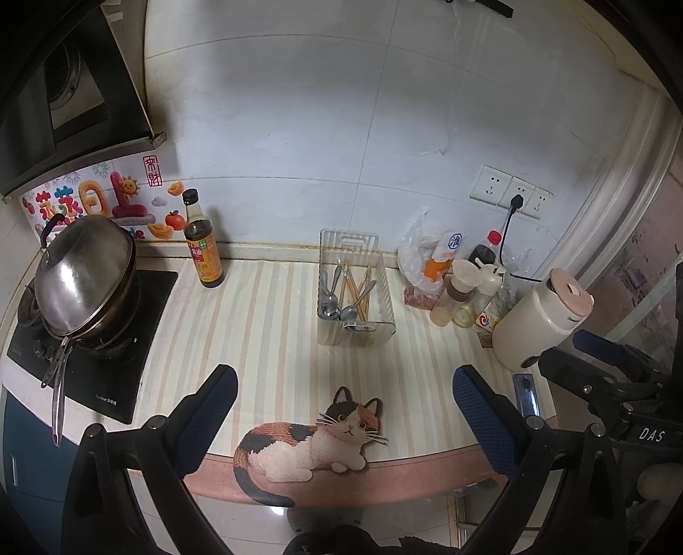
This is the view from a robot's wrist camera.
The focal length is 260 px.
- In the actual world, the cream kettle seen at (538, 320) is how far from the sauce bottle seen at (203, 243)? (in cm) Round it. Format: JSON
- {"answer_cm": 71}
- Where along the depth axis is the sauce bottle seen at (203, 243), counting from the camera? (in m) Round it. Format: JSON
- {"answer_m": 0.47}
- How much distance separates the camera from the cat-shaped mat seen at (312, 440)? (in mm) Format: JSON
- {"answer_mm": 403}
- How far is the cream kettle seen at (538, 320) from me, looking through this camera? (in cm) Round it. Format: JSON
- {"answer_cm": 43}
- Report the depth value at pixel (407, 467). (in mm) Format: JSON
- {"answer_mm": 386}
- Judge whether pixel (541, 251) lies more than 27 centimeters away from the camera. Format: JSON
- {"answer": true}
